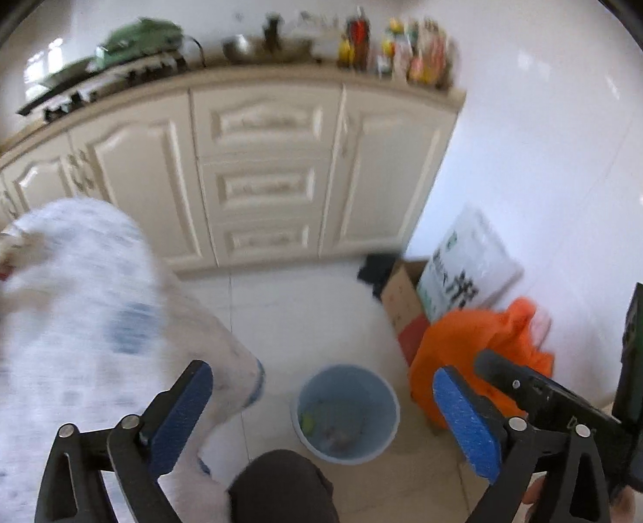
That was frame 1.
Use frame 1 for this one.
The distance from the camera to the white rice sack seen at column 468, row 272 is 28 inches.
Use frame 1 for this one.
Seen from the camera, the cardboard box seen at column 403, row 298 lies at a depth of 38 inches.
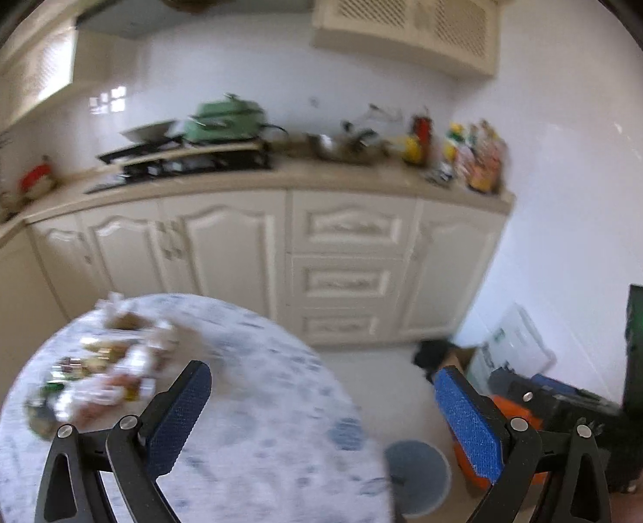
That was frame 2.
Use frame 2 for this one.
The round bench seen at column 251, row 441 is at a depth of 9 inches.
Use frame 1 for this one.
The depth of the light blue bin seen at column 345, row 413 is 28 inches.
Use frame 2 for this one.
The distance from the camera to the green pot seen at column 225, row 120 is 29 inches.
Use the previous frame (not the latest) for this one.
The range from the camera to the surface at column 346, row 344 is 38 inches.
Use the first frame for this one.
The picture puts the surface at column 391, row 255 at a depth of 49 inches.
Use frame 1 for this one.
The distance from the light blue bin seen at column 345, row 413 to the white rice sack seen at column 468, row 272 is 22 inches.
